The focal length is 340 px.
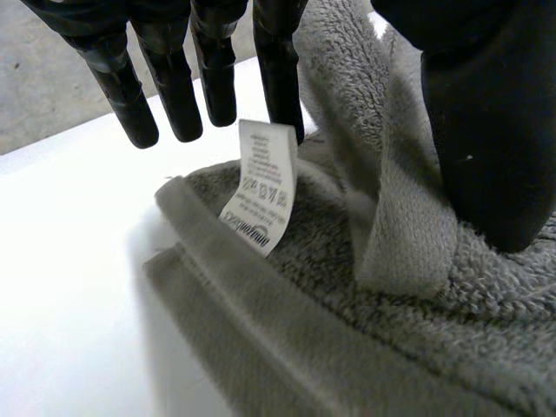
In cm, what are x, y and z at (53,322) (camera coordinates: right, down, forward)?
(-9.9, 4.9, 14.9)

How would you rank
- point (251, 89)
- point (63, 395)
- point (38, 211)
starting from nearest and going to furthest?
1. point (63, 395)
2. point (38, 211)
3. point (251, 89)

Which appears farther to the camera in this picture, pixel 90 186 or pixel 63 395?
pixel 90 186

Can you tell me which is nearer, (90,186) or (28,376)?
(28,376)

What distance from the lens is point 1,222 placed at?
25.5 cm

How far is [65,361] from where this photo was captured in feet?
0.43

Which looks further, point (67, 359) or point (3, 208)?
point (3, 208)

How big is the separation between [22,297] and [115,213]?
0.07 metres

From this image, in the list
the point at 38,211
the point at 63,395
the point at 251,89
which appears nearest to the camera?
the point at 63,395

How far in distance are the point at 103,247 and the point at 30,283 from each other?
0.04 m

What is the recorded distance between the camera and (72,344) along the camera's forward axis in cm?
13.7

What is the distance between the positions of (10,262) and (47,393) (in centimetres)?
11.5

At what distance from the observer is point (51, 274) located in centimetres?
17.8

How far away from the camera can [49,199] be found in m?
0.27

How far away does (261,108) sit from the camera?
34.3cm

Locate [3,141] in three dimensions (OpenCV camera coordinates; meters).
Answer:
(-0.400, -0.102, 0.490)

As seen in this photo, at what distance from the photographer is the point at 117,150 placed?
0.34m

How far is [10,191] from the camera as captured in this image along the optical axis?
0.32 metres

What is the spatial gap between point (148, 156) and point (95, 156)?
81 mm

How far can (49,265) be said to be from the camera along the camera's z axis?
187 mm

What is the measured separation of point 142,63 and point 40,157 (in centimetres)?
22.7

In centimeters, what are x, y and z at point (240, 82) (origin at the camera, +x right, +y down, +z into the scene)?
(-5.4, -18.0, 47.4)

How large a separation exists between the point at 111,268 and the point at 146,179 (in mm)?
103
